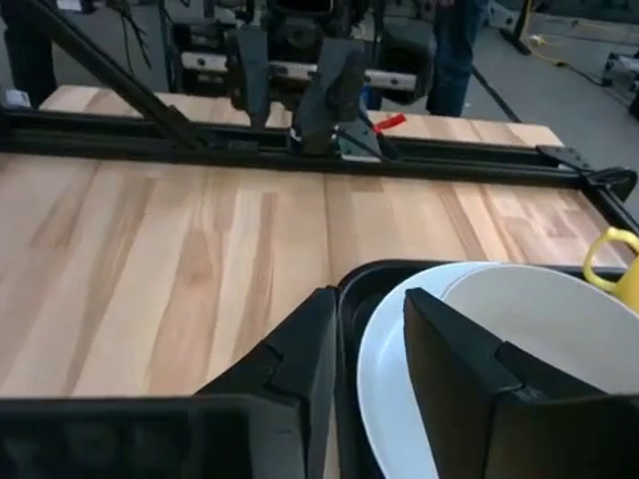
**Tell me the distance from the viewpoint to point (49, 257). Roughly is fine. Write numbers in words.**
thirty-eight centimetres

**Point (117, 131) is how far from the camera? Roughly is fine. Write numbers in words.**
fifty-three centimetres

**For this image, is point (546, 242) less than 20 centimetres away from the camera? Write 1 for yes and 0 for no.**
0

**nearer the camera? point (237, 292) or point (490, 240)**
point (237, 292)

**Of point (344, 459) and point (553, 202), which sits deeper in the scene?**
point (553, 202)

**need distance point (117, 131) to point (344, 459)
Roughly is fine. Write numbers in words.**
forty-five centimetres

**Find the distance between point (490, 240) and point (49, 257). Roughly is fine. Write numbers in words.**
forty-three centimetres

